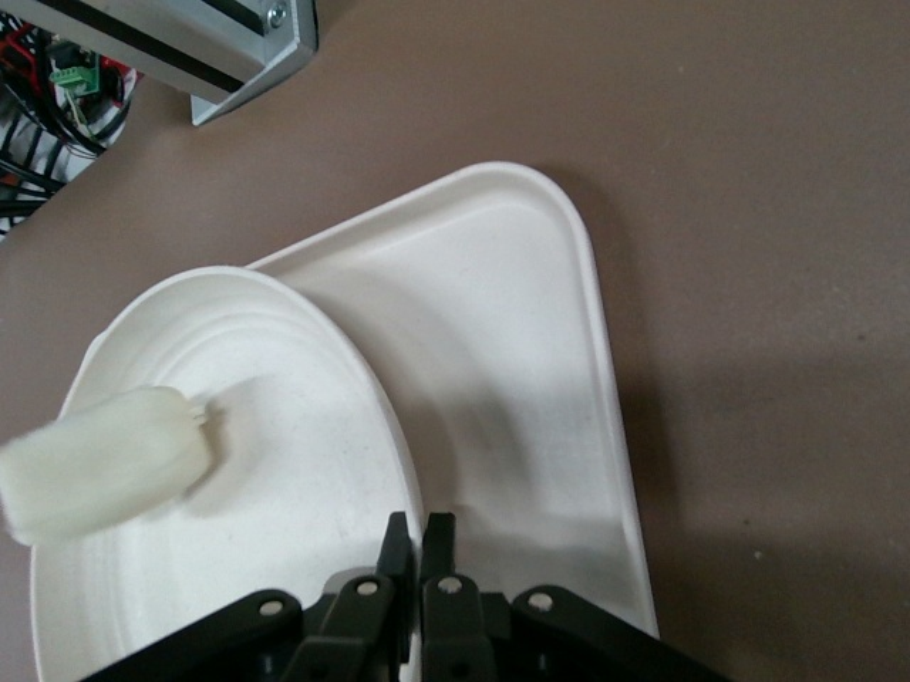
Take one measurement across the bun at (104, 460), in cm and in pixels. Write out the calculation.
True span ≈ 4.3 cm
Endpoints: (86, 408), (126, 521)
Apparent span = √((126 - 86)² + (521 - 408)²) = 120 px
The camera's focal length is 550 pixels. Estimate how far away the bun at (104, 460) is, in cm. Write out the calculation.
Depth = focal length × true span / apparent span = 550 × 4.3 / 120 = 19.7 cm
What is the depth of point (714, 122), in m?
0.138
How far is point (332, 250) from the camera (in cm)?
19.8
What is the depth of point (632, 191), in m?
0.149
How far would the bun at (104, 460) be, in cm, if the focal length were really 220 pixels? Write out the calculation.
Depth = focal length × true span / apparent span = 220 × 4.3 / 120 = 7.9 cm
